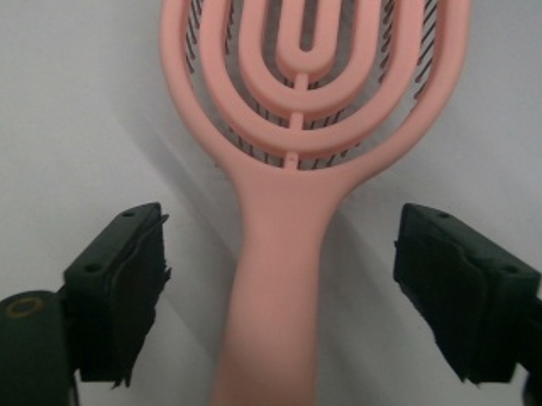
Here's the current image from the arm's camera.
lens-to-handle seen at (x=287, y=278) distance: 9 centimeters
shallower of the spot at pixel (x=151, y=119) and the spot at pixel (x=70, y=301): the spot at pixel (x=70, y=301)
camera depth of the spot at pixel (x=283, y=120): 10 centimeters
the spot at pixel (x=105, y=88) depth value: 12 centimeters
the spot at pixel (x=68, y=104) camera range: 12 centimeters
3D distance between the spot at pixel (x=68, y=104) and the handle seen at (x=287, y=278): 9 centimeters
